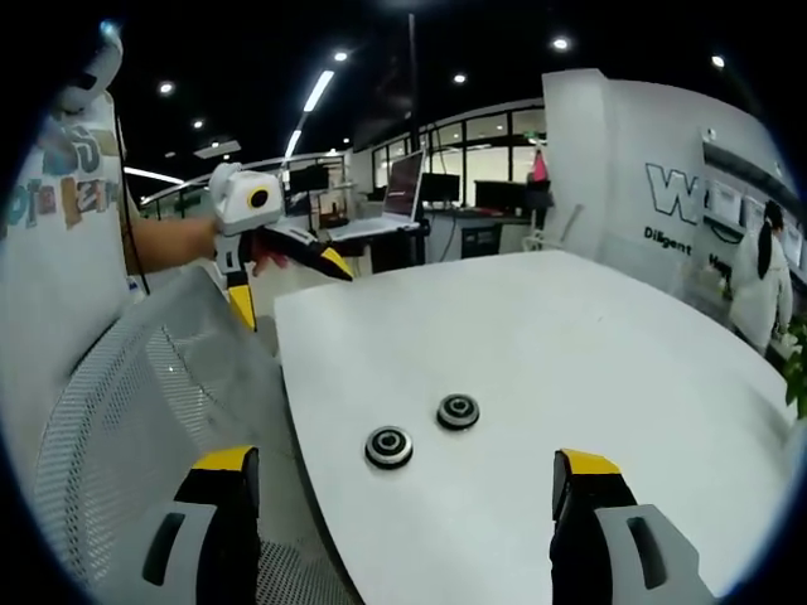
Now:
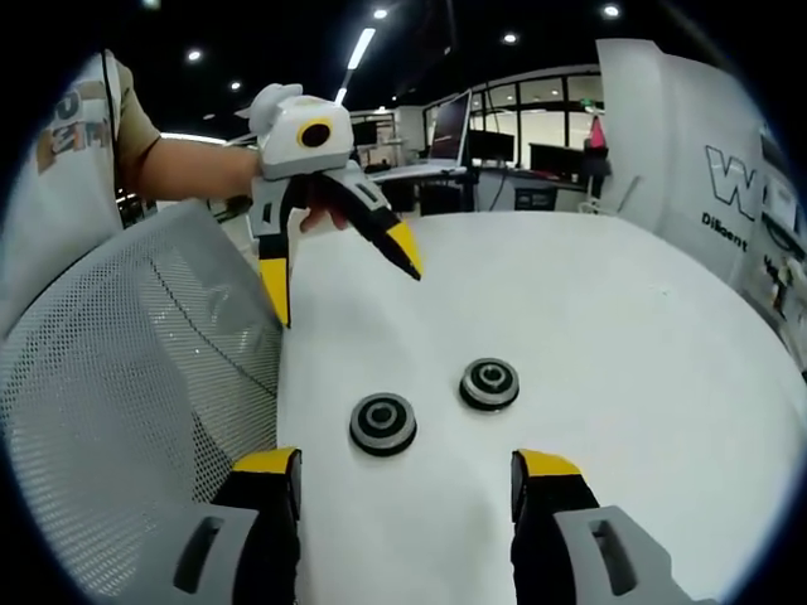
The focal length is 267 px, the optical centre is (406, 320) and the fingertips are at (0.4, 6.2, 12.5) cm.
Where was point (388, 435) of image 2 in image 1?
[395, 453]
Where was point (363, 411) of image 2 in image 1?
[375, 439]
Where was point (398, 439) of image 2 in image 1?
[402, 455]
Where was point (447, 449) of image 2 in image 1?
[435, 459]
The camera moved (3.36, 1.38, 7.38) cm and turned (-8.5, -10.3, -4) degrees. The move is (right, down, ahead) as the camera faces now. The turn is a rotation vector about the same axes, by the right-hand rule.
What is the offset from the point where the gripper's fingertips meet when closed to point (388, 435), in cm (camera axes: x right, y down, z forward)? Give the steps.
Match in image 1: (395, 453)
Lens distortion: small
Without the rotation = (395, 453) rotated by (8.5, 10.3, 4) degrees = (435, 408)
Disparity in x = 435 - 388 = 47 px
Pixels from centre = 435 - 406 = 29 px
Depth = (focal length × move right - pixels from centre × move ahead) / disparity = (267 × 3.36 - 29 × 7.38) / 47 = (897.12 - 214.02) / 47 = 683.1 / 47 = 14.5 cm
Right of the camera ≈ -1.0 cm
Down from the camera ≈ 6.7 cm
From the fingertips = (right, down, depth) - fingertips = (-1.0, 6.7, 14.5) - (0.4, 6.2, 12.5) = (-1.4, 0.5, 2.0) cm
Between the fingers? no
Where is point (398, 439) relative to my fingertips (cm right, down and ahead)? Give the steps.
Match in image 1: (402, 455)
Lens distortion: small
Without the rotation = (402, 455) rotated by (8.5, 10.3, 4) degrees = (442, 411)
Disparity in x = 442 - 398 = 44 px
Pixels from centre = 442 - 406 = 36 px
Depth = (focal length × move right - pixels from centre × move ahead) / disparity = (267 × 3.36 - 36 × 7.38) / 44 = (897.12 - 265.68) / 44 = 631.44 / 44 = 14.4 cm
Right of the camera ≈ -0.5 cm
Down from the camera ≈ 6.9 cm
From the fingertips = (right, down, depth) - fingertips = (-0.5, 6.9, 14.4) - (0.4, 6.2, 12.5) = (-0.9, 0.7, 1.9) cm
Between the fingers? no
